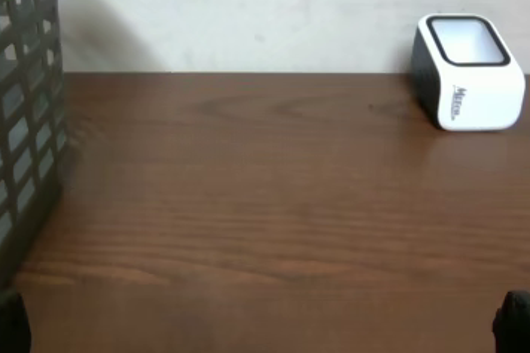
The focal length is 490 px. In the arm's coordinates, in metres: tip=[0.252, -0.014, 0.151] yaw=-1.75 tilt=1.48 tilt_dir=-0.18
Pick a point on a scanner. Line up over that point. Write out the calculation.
Scanner: pixel (466, 75)
Where the gripper would land: below the picture
Offset right in the picture ≈ 0.207 m
Offset up in the picture ≈ 0.380 m
Picture right, in the arm's axes = (cos(yaw), sin(yaw)) = (cos(-1.75), sin(-1.75)) = (-0.178, -0.984)
Picture up, in the arm's axes = (-sin(yaw), cos(yaw)) = (0.984, -0.178)
Move = offset right * picture right + offset up * picture up = 0.207 * (-0.178, -0.984) + 0.380 * (0.984, -0.178) = (0.337, -0.271) m
New position = tip + move = (0.252, -0.014) + (0.337, -0.271) = (0.589, -0.285) m
Length of the move = sqrt(0.337^2 + (-0.271)^2) = 0.432 m
Lined up before moving (within 0.02 m)? 0.432 >= 0.02, so no
